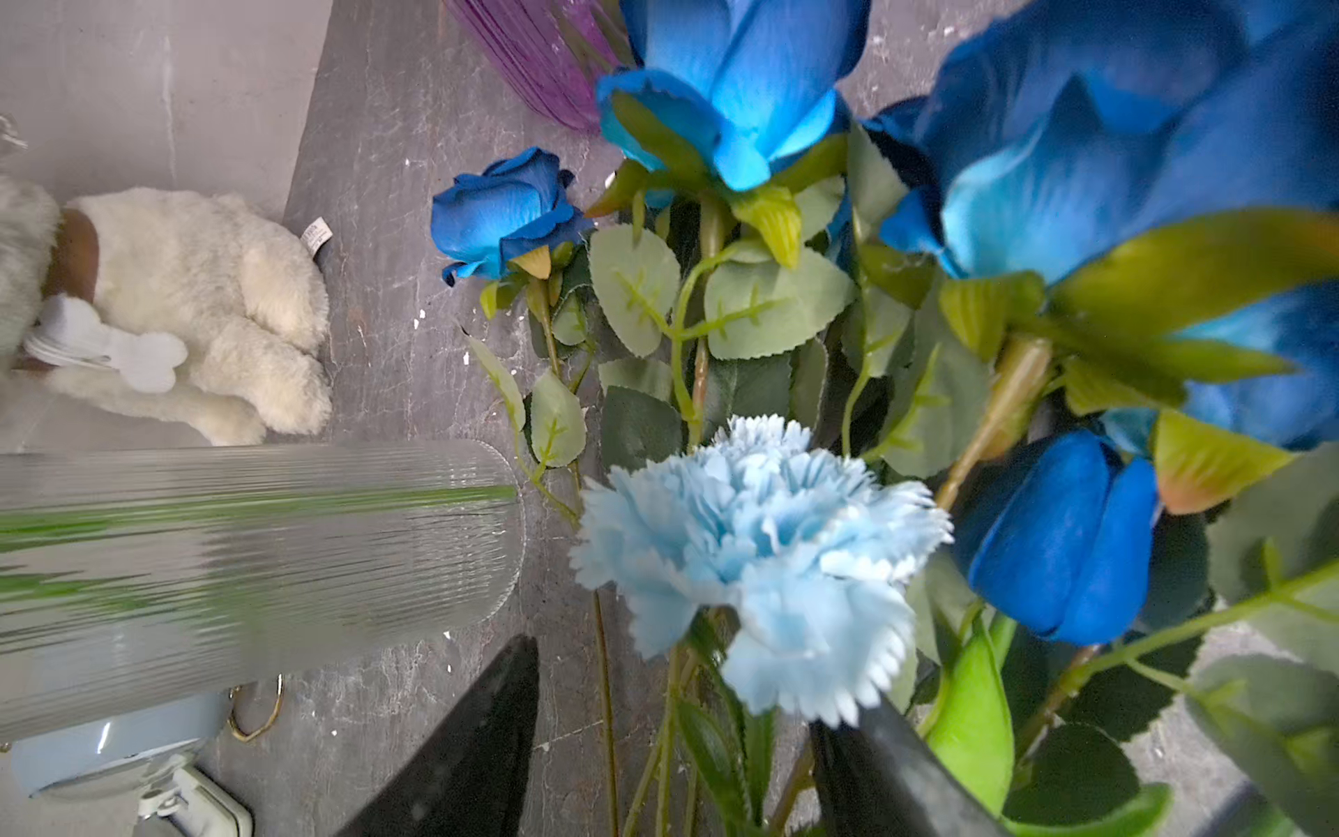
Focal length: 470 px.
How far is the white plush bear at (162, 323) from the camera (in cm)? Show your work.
Actual size ≈ 14.1 cm
Edges: (153, 417), (175, 191)
Size in the image = √((175 - 153)² + (417 - 191)²) = 227 px
Depth = focal length · actual size / size in the image = 470 · 14.1 / 227 = 29.2 cm
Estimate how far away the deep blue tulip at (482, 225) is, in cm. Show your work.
Actual size ≈ 5.9 cm
Edges: (436, 244), (565, 191)
Size in the image = √((565 - 436)² + (244 - 191)²) = 139 px
Depth = focal length · actual size / size in the image = 470 · 5.9 / 139 = 19.9 cm
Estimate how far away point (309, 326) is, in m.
0.331
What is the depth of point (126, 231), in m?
0.263
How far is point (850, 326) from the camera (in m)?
0.123
